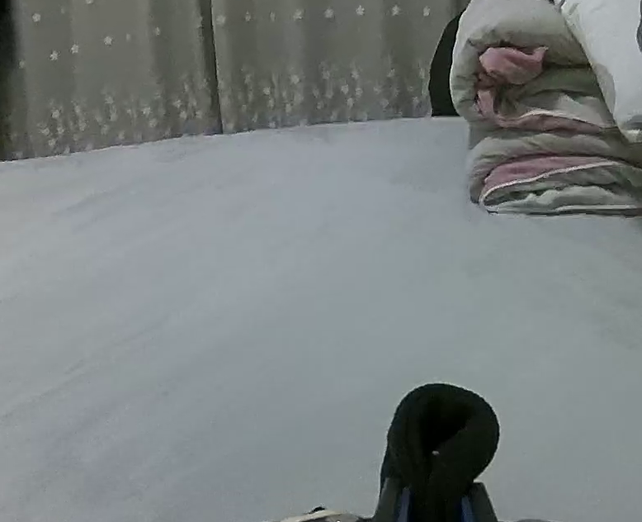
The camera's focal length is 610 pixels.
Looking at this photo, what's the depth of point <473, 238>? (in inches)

27.3

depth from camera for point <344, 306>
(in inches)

22.1

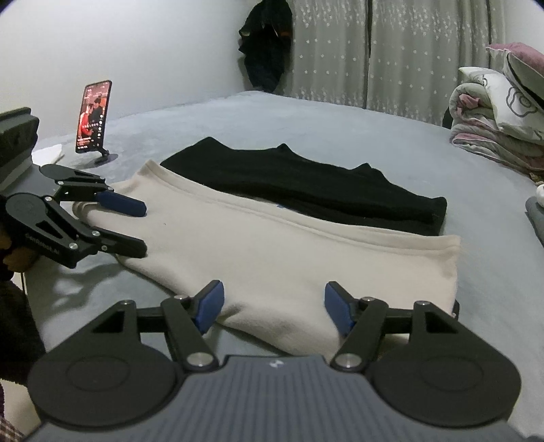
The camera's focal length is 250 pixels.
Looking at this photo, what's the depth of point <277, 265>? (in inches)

7.4

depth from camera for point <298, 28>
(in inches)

83.4

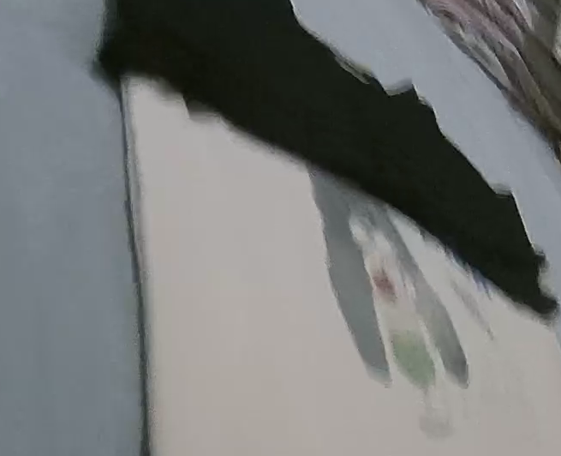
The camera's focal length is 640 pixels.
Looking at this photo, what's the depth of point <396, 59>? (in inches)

24.5

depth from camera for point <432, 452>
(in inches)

10.1

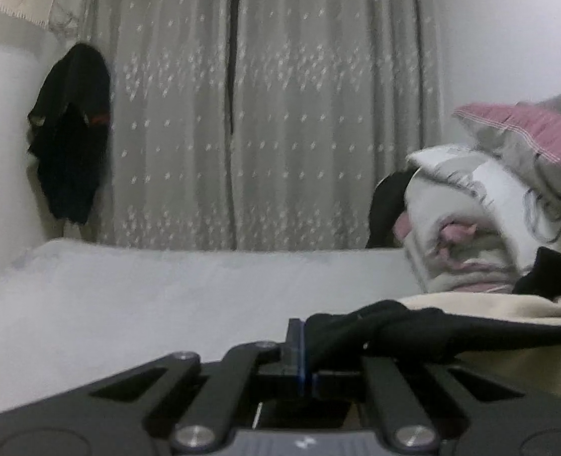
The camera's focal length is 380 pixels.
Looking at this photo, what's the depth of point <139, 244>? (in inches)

93.2

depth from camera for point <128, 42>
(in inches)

84.6

